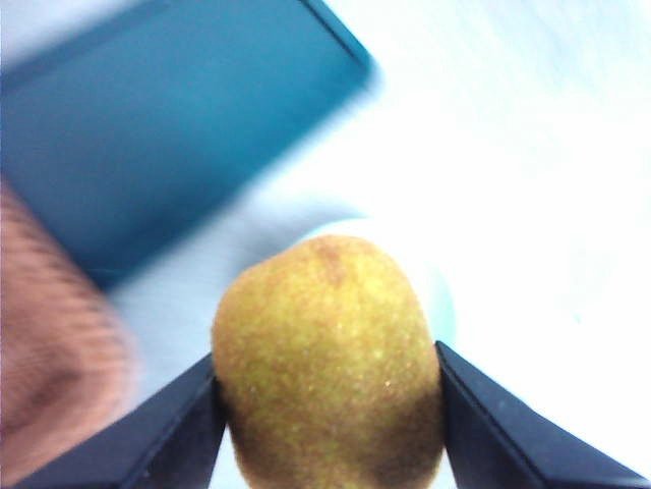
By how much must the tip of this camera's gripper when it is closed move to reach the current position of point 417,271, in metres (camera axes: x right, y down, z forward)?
(0.063, -0.010, 0.224)

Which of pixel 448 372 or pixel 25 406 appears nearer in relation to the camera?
pixel 448 372

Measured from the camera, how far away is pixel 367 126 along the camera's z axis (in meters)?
0.365

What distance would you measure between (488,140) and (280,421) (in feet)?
1.165

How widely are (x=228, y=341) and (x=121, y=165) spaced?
0.248 meters

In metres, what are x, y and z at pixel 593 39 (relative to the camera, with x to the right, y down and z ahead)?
(0.255, -0.201, 0.454)

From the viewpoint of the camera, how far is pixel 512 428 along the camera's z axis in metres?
0.080

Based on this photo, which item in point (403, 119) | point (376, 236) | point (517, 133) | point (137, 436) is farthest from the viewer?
point (517, 133)

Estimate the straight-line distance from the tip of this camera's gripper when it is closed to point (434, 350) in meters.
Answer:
0.027

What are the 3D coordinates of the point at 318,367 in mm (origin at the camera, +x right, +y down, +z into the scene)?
(-3, 24, 90)

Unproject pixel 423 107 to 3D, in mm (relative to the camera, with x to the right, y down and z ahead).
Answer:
(75, -114, 383)

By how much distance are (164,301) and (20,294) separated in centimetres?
7.6

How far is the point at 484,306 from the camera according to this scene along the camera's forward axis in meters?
0.355

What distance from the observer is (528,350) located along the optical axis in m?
0.356

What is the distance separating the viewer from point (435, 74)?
394 mm

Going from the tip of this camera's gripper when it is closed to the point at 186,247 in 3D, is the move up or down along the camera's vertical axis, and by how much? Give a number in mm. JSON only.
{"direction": "up", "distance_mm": 28}

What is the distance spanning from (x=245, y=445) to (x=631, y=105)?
49.5cm

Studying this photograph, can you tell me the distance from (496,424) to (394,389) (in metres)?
0.020

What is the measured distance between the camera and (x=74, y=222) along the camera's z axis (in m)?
0.290

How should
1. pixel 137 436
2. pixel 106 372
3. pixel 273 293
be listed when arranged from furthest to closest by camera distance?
pixel 106 372 > pixel 273 293 > pixel 137 436

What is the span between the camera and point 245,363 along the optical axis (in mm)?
95

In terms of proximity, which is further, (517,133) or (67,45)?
(517,133)

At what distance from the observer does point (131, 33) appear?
0.329 m

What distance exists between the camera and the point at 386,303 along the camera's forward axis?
0.329 feet

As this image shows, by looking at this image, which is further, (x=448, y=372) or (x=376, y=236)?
(x=376, y=236)

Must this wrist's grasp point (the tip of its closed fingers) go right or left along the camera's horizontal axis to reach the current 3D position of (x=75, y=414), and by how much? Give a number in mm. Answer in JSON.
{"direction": "left", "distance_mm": 125}

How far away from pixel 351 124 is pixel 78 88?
19.1 centimetres
